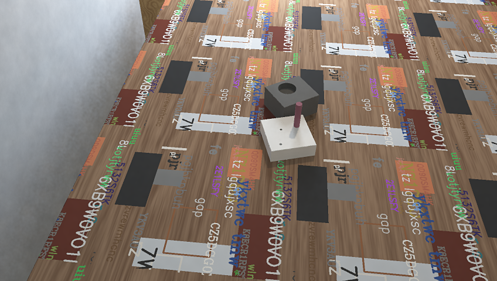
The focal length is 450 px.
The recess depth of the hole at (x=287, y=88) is 1.1 cm.
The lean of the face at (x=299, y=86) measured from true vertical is 90 degrees.
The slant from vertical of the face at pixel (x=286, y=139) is 90 degrees.
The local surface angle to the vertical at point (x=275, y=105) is 0 degrees.
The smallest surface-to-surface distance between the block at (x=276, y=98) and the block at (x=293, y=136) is 0.6 cm.
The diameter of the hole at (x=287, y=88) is 3.3 cm.
